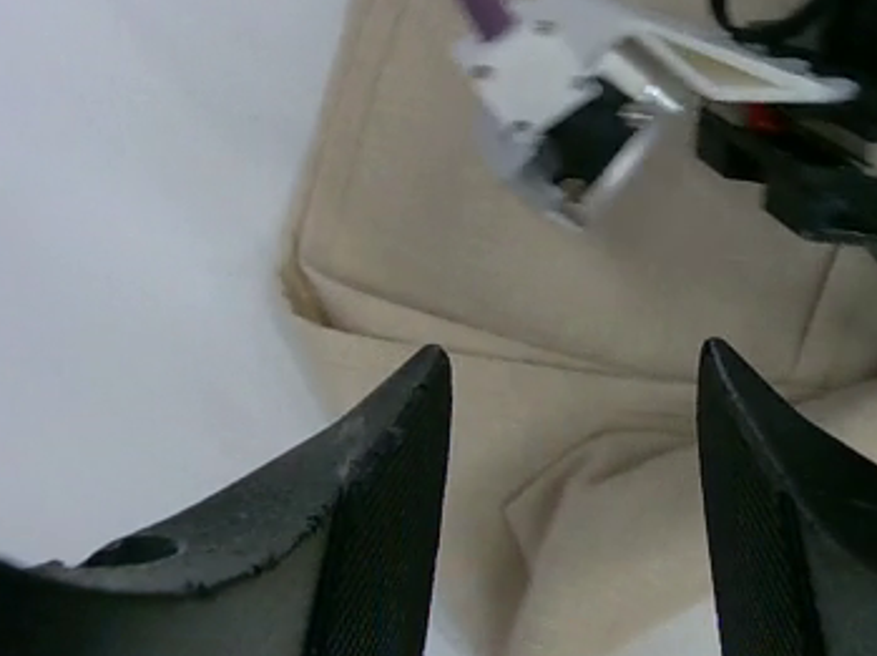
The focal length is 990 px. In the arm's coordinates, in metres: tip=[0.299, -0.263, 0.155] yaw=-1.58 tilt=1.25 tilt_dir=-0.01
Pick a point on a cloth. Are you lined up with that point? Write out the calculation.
Cloth: pixel (571, 549)
Spot straight below the gripper: (567, 485)
Error right in the picture ≈ 0.001 m
Error up in the picture ≈ -0.017 m
Picture right, in the arm's axes = (cos(yaw), sin(yaw)) = (cos(-1.58), sin(-1.58)) = (-0.009, -1.000)
Picture up, in the arm's axes = (-sin(yaw), cos(yaw)) = (1.000, -0.009)
Move = error right × picture right + error up × picture up = 0.001 × (-0.009, -1.000) + (-0.017) × (1.000, -0.009) = (-0.017, -0.001) m
Goal = tip + move = (0.299, -0.263) + (-0.017, -0.001) = (0.282, -0.264) m
Distance to move = √((-0.017)² + (-0.001)²) = 0.017 m
Lined up (within 0.02 m)? 0.017 < 0.02, so yes
